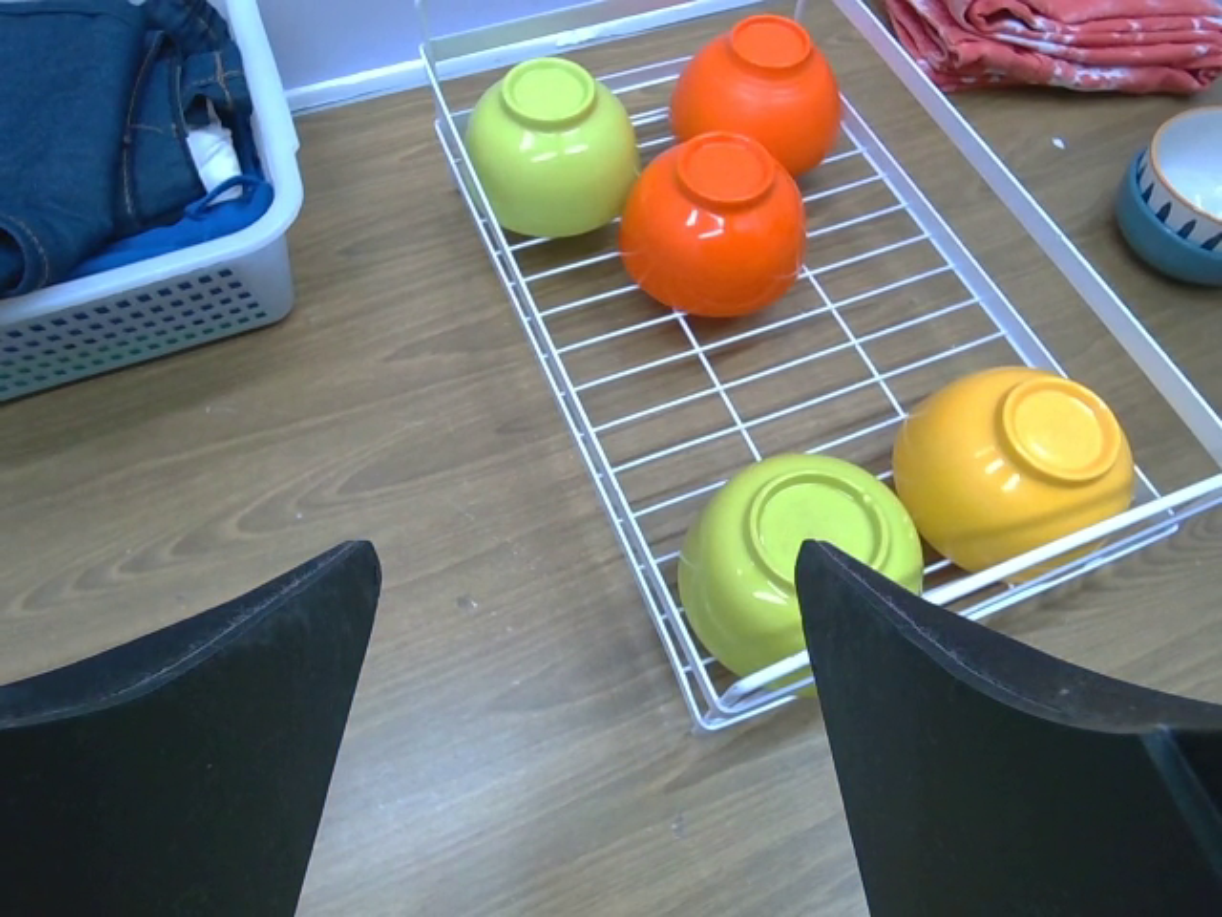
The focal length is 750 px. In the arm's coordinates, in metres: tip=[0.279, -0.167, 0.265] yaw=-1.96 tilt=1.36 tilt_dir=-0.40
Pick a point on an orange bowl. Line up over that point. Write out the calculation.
Orange bowl: at (760, 81)
Spot straight below the gripper: (585, 741)
Error right in the image ≈ 0.097 m
Error up in the image ≈ 0.356 m
Image right, in the arm's axes = (cos(yaw), sin(yaw)) = (cos(-1.96), sin(-1.96)) = (-0.379, -0.925)
Image up, in the arm's axes = (-sin(yaw), cos(yaw)) = (0.925, -0.379)
Move = error right × image right + error up × image up = 0.097 × (-0.379, -0.925) + 0.356 × (0.925, -0.379) = (0.293, -0.225) m
Target = tip + move = (0.279, -0.167) + (0.293, -0.225) = (0.572, -0.392) m
Distance to move = √(0.293² + (-0.225)²) = 0.369 m
Lined up before moving (within 0.02 m)? 0.369 ≥ 0.02, so no
